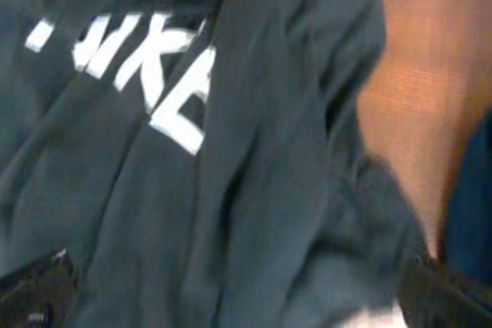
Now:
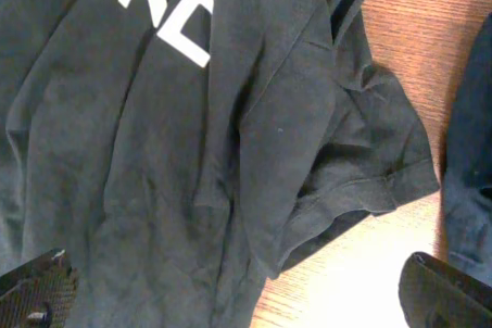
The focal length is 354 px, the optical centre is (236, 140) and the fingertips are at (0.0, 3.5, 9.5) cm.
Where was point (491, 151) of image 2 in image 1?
[490, 254]
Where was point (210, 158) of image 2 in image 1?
[199, 242]
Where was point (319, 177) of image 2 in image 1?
[312, 271]
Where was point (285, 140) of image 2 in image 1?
[277, 231]
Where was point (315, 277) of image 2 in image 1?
out of view
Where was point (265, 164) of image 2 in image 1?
[257, 254]
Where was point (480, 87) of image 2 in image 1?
[476, 186]
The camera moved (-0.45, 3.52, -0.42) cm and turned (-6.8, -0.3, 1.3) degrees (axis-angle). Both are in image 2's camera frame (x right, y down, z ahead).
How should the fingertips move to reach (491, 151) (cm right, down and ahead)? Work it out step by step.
In image 1: (490, 254)
Lens distortion: small
With the camera's turn undone = (490, 254) rotated by (6.8, 0.3, -1.3) degrees = (487, 204)
Parallax in y = 204 - 151 = 53 px
Pixels from centre = 204 - 140 = 64 px
Depth = (focal length * move down - pixels from centre * move ahead) / parallax = (354 * 3.52 - 64 * (-0.42)) / 53 = (1246.08 - (-26.88)) / 53 = 1272.96 / 53 = 24.0 cm
Right of the camera ≈ 17.5 cm
Down from the camera ≈ 0.8 cm
Offset = (right, down, depth) - fingertips = (17.5, 0.8, 24.0) - (0.0, 3.5, 9.5) = (17.5, -2.7, 14.5) cm
Is that point where the fingertips would close? no
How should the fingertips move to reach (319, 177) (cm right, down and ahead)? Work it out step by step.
In image 1: (312, 271)
Lens distortion: small
With the camera's turn undone = (312, 271) rotated by (6.8, 0.3, -1.3) degrees = (314, 223)
Parallax in y = 223 - 177 = 46 px
Pixels from centre = 223 - 140 = 83 px
Depth = (focal length * move down - pixels from centre * move ahead) / parallax = (354 * 3.52 - 83 * (-0.42)) / 46 = (1246.08 - (-34.86)) / 46 = 1280.94 / 46 = 27.8 cm
Right of the camera = (x - centre x) * depth / focal length = (319 - 236) * 27.8 / 354 = 6.5 cm
Down from the camera = (y - centre y) * depth / focal length = (177 - 140) * 27.8 / 354 = 2.9 cm
Offset = (right, down, depth) - fingertips = (6.5, 2.9, 27.8) - (0.0, 3.5, 9.5) = (6.5, -0.6, 18.3) cm
Is that point where the fingertips would close? no
